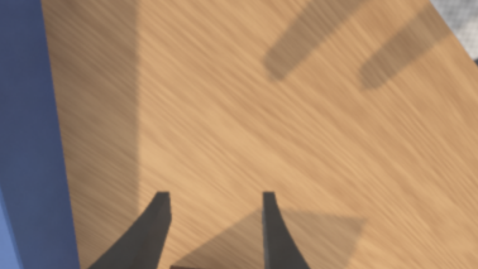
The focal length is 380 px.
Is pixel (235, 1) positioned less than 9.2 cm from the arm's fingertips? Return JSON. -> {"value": true}
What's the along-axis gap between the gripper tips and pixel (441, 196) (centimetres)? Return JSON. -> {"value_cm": 2.9}
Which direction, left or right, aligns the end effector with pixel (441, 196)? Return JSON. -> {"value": "right"}
